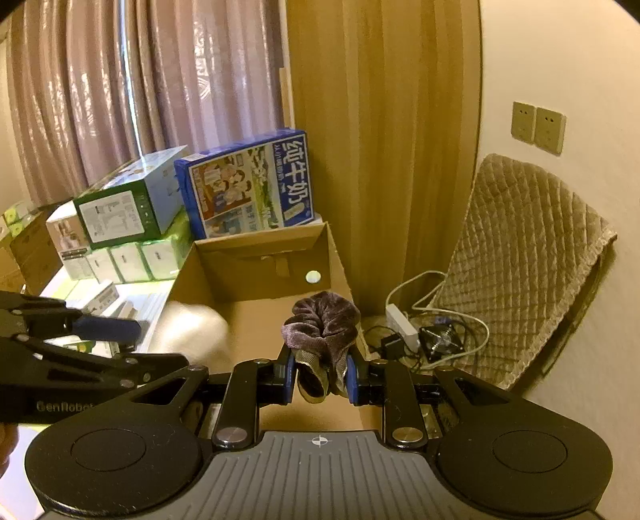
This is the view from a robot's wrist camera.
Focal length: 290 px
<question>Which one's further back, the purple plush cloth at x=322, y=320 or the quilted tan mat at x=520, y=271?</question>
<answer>The quilted tan mat, it's more distant.</answer>
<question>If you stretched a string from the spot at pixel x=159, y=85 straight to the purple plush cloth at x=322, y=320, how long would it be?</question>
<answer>Best guess: 160.7 cm.</answer>
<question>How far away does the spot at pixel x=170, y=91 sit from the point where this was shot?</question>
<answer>The spot at pixel x=170, y=91 sits about 115.6 cm away.</answer>
